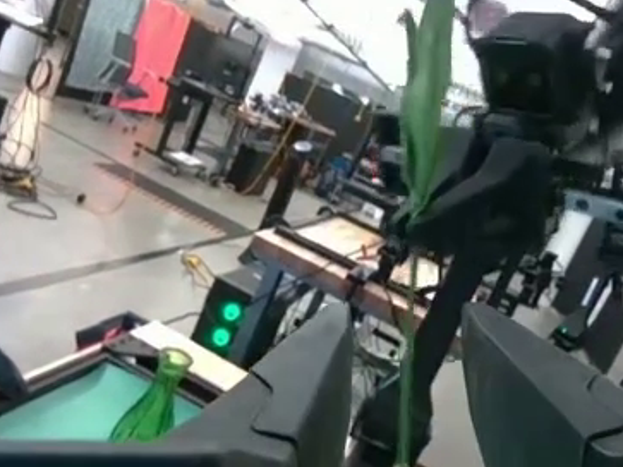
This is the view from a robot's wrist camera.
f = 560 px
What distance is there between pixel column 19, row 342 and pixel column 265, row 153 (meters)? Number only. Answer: 3.88
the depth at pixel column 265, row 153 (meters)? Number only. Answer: 5.87
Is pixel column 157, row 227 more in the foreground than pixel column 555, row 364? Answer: no
